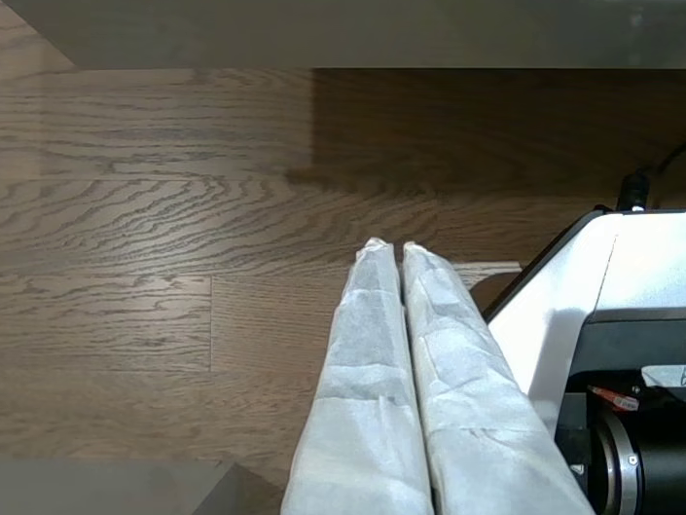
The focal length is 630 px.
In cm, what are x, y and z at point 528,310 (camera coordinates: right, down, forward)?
(17.0, 4.9, 57.7)

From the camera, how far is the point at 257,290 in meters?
0.818

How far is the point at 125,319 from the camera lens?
0.818 metres

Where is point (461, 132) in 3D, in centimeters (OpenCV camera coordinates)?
(15.4, -16.1, 83.4)

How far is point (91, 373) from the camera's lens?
31.92 inches

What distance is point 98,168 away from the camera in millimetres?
841

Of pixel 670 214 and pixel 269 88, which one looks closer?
pixel 670 214

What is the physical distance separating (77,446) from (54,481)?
0.115 m

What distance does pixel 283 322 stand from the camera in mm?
812

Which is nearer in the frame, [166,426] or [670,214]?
[670,214]

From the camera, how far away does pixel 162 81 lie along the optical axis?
84.9 centimetres

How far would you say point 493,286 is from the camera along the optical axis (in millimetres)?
805

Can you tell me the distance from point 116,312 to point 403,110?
0.459 meters

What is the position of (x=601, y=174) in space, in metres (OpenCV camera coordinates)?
(0.334, -0.106, 0.824)

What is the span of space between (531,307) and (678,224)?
6.00 inches

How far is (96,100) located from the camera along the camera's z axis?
85.1 cm

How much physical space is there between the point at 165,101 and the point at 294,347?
1.204 feet

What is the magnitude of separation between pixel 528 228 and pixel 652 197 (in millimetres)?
165

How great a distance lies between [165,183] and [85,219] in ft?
0.384

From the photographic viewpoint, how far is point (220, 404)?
0.803m
